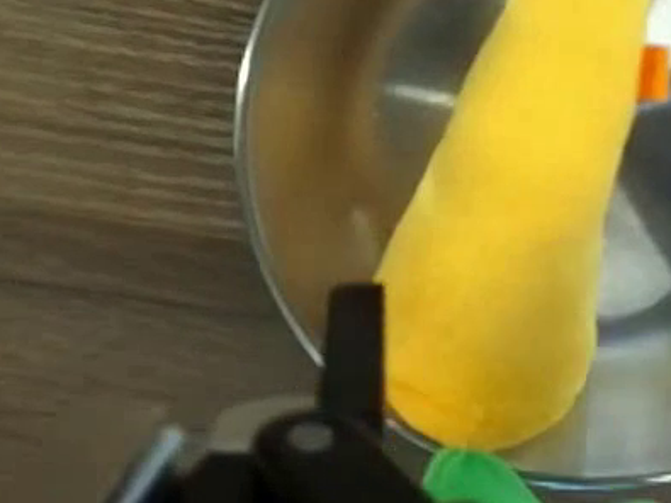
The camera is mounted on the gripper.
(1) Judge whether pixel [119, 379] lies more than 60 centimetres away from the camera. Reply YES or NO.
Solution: NO.
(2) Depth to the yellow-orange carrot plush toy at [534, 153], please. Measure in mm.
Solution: 198 millimetres.
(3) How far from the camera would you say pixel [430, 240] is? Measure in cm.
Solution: 19.7 centimetres.
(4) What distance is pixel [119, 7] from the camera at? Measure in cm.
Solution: 26.2 centimetres.
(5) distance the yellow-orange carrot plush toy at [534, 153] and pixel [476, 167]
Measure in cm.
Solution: 1.0 centimetres.
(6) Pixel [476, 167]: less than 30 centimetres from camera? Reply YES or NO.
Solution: YES.
